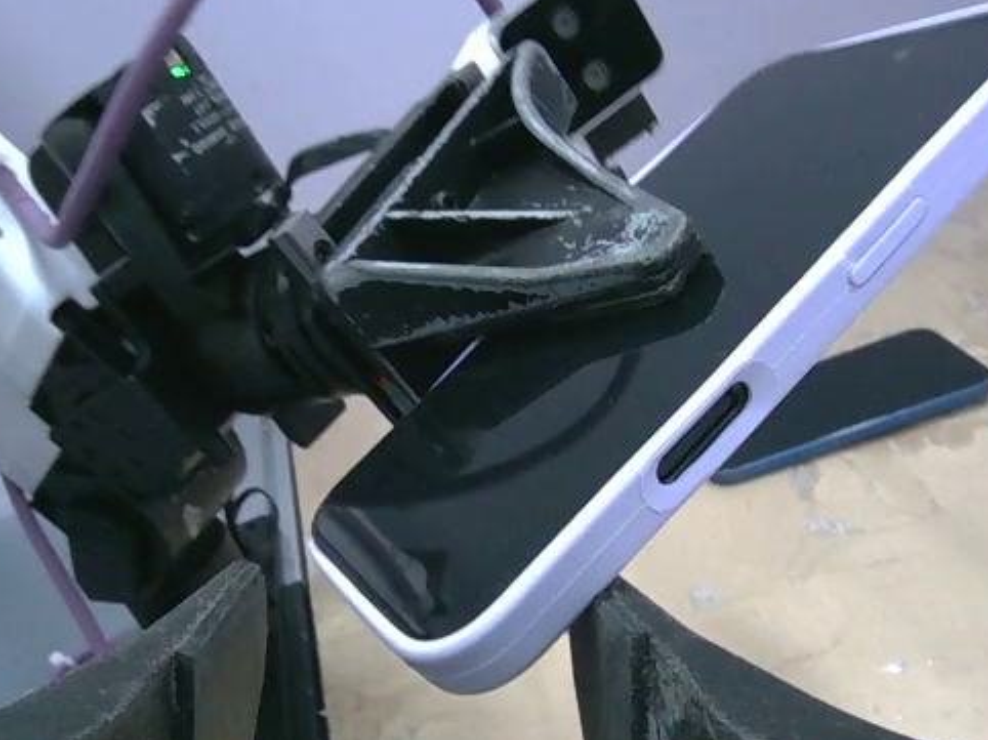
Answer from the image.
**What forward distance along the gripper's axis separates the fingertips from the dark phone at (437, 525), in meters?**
0.005m

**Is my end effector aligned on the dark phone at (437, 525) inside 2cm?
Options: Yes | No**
Yes

